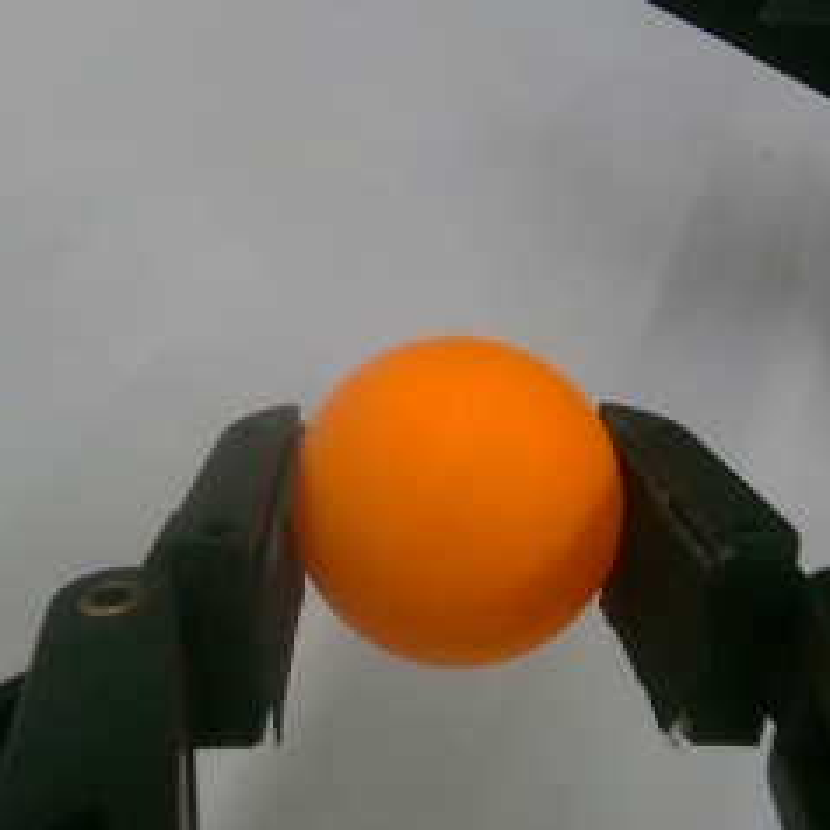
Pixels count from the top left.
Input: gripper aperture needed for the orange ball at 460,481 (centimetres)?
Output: 3.4 cm.
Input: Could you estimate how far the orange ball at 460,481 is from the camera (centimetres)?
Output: 7.0 cm.
